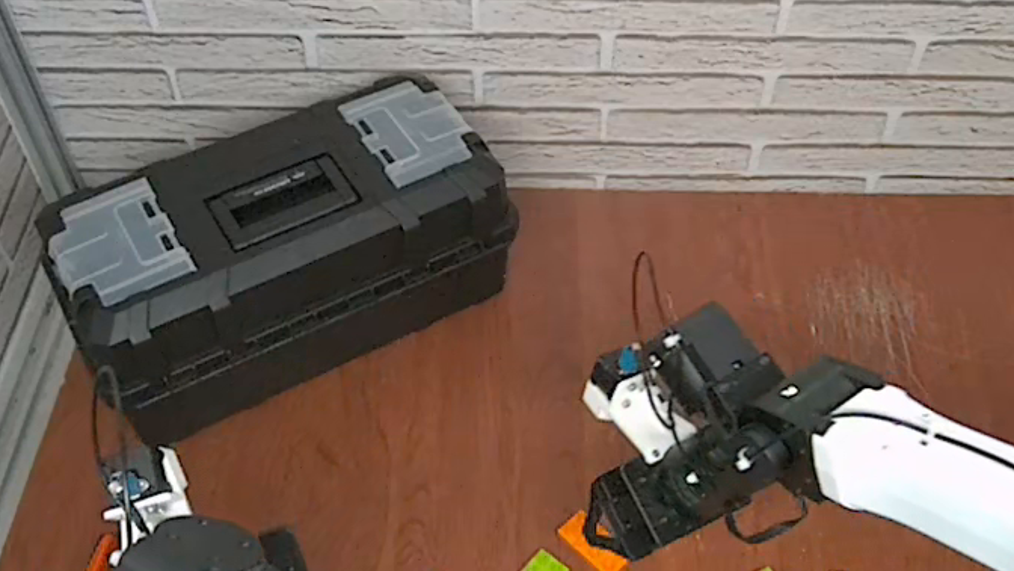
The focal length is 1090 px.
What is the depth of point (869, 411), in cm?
63.0
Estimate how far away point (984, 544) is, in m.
0.56
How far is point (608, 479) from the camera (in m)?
0.81
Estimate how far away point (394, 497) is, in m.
1.00
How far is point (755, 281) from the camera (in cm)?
116.9
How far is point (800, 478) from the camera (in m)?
0.65
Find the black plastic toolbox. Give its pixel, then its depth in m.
(204, 308), 0.926 m
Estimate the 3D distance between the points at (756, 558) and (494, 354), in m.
0.32
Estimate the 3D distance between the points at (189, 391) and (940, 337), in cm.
73.7
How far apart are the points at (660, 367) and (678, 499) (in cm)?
10.5
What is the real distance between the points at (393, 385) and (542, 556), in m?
0.24
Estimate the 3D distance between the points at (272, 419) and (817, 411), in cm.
59.3
